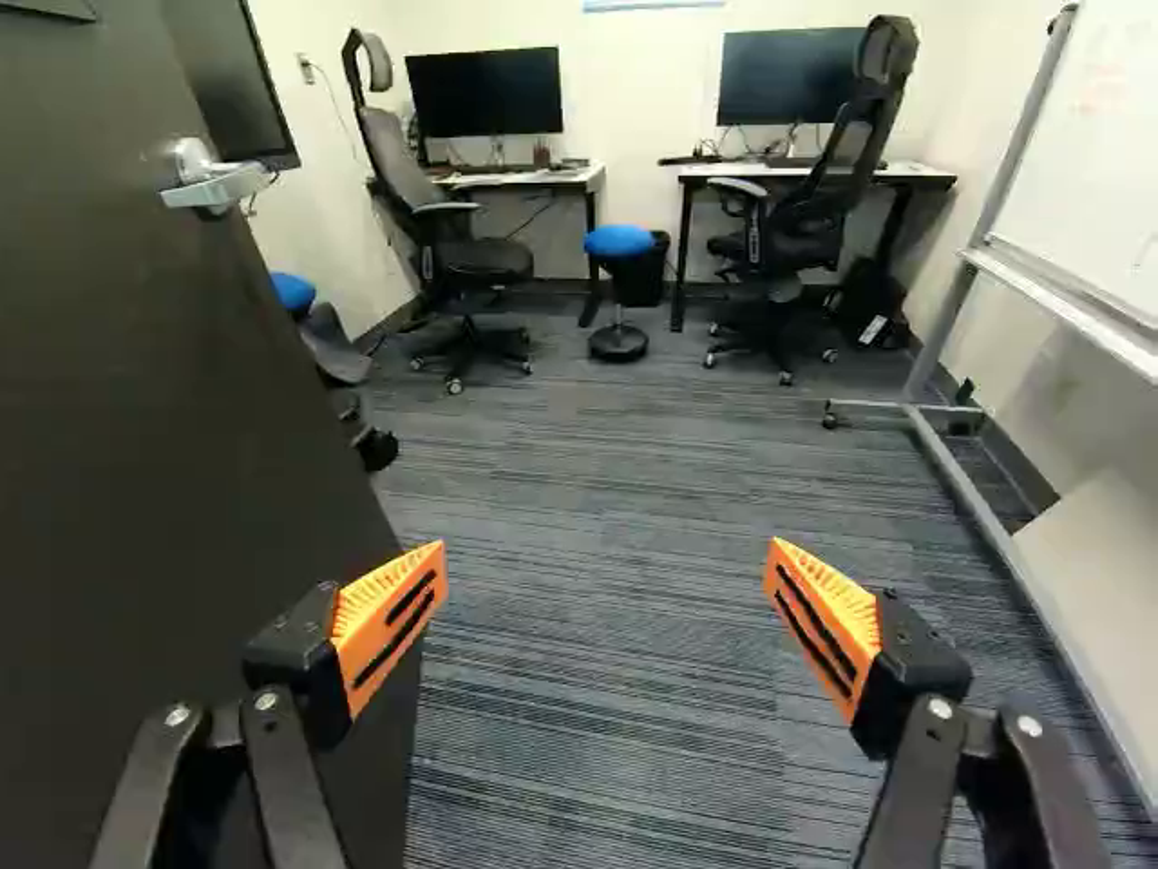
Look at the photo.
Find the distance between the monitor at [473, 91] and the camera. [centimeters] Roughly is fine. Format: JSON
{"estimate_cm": 224}
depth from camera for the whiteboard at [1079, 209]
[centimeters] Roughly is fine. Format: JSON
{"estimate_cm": 95}
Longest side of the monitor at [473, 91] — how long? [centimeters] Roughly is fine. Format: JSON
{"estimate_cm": 79}
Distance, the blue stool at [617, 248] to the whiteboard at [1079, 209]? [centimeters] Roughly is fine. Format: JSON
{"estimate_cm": 140}
